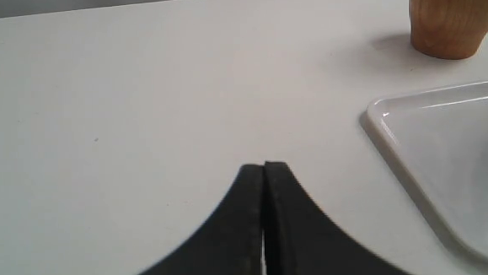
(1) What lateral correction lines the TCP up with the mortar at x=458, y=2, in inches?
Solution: right 7.6 inches
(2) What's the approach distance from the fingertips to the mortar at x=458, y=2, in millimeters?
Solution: 314 millimeters
